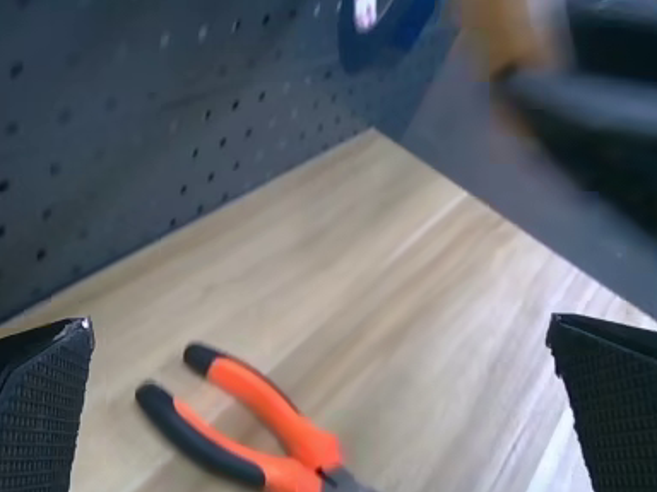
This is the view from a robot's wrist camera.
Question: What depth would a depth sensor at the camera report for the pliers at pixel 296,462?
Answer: Around 29.5 centimetres.

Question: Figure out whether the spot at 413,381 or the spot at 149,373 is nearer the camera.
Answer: The spot at 149,373 is closer to the camera.

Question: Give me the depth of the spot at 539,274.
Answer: The spot at 539,274 sits about 51.7 centimetres away.

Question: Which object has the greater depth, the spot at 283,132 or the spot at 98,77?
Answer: I think the spot at 283,132.

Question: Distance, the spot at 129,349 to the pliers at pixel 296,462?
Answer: ~9.6 centimetres

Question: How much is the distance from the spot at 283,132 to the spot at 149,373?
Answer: About 18.2 centimetres, straight-line.

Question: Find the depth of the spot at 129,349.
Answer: Looks like 31.8 centimetres.

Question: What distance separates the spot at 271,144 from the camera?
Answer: About 42.2 centimetres from the camera.

